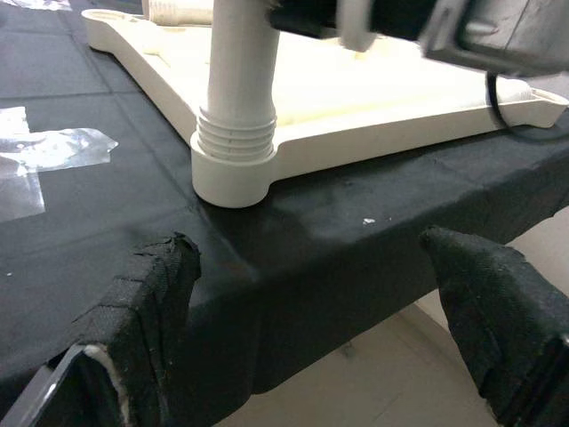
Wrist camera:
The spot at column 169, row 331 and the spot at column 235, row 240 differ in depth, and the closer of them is the spot at column 169, row 331.
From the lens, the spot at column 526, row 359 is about 0.064m away.
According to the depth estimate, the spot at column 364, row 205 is 0.264m from the camera.
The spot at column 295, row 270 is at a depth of 0.209m.
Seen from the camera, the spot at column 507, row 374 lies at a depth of 0.068m.
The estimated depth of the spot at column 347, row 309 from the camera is 0.259m.
